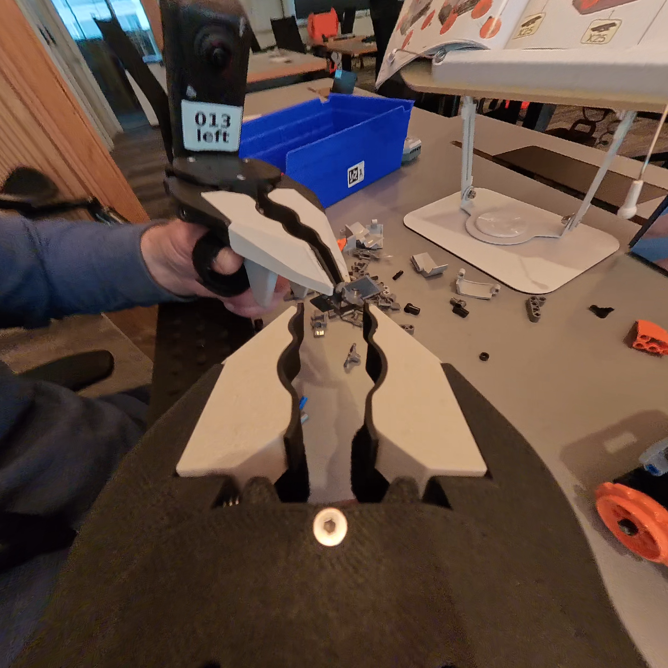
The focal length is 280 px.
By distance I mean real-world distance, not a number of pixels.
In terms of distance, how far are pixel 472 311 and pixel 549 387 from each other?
9.8 centimetres

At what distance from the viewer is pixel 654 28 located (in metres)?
0.194

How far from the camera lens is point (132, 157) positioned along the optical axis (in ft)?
11.771

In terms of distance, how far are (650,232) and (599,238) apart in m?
0.046

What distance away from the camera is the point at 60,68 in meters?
3.344

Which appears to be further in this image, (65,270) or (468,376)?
(65,270)

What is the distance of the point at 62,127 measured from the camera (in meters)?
0.474

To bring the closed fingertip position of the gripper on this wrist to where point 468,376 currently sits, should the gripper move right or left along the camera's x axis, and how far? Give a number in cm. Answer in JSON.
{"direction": "right", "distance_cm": 11.7}

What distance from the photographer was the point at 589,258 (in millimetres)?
322

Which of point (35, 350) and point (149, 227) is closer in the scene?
point (149, 227)

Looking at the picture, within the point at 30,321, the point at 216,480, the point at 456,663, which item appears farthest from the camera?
the point at 30,321

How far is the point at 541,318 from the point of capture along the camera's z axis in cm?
27.9

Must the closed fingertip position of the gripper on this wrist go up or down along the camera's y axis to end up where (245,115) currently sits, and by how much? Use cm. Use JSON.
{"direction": "up", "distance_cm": 87.2}

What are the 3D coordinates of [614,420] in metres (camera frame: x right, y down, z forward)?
(0.209, 0.064, 0.209)

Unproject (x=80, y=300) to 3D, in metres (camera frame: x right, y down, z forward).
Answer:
(-0.271, -0.036, 0.300)

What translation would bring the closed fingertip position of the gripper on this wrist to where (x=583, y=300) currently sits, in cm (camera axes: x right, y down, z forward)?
(25.5, -1.9, 13.4)

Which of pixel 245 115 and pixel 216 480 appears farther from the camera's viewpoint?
pixel 245 115

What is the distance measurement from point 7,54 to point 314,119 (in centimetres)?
46.4

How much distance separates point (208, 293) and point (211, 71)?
152 millimetres

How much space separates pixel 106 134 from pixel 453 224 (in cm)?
557.9

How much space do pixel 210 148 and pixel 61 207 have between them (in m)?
0.440

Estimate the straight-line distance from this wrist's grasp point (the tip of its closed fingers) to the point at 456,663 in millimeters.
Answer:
130

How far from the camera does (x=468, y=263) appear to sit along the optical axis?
34.2 centimetres

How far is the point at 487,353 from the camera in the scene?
0.259 metres

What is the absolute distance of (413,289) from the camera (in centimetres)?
32.6

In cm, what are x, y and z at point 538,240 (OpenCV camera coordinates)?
(25.7, -11.8, 35.4)

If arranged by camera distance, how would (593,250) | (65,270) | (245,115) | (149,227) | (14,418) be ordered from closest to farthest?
(14,418) < (149,227) < (65,270) < (593,250) < (245,115)
